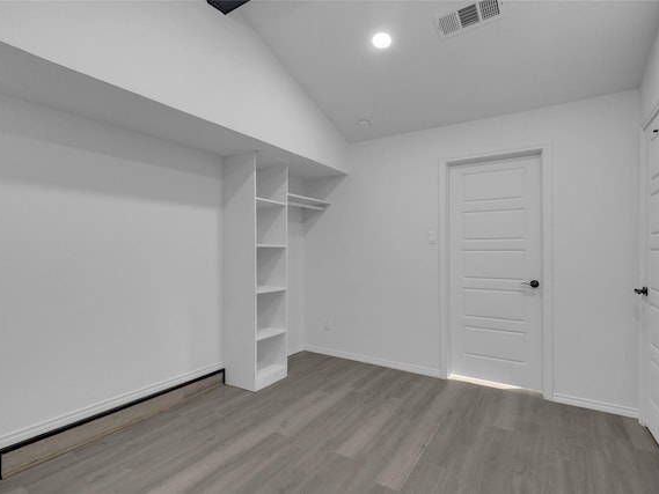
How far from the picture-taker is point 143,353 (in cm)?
265

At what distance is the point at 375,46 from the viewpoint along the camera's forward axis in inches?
108

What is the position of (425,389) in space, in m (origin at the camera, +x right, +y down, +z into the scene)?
(0.86, 1.28, 3.20)

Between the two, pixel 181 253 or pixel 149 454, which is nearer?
pixel 149 454

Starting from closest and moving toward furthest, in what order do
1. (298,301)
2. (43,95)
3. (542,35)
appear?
1. (43,95)
2. (542,35)
3. (298,301)

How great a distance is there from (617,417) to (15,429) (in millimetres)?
4024

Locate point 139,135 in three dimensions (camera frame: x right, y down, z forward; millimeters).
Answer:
(-1438, -840, 2622)

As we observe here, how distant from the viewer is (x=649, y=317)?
8.16 ft

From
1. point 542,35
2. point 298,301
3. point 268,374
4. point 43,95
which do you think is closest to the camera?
point 43,95

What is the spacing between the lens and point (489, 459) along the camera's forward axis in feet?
7.04

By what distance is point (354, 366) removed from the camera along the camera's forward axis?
3.80 metres

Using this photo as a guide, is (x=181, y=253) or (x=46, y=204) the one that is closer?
(x=46, y=204)

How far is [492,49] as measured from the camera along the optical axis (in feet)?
8.59

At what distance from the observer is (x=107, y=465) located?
2.01m

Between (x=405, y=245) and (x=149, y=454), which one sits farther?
(x=405, y=245)

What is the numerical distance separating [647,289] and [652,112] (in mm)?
1174

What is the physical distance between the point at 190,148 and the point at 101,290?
136 centimetres

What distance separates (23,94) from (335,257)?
2986 mm

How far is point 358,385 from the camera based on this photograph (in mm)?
3267

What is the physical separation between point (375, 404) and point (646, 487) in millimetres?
1614

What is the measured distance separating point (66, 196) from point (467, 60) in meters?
2.99

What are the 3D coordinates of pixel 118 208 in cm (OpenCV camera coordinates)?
(-152, -27, 249)

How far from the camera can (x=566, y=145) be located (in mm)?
2944
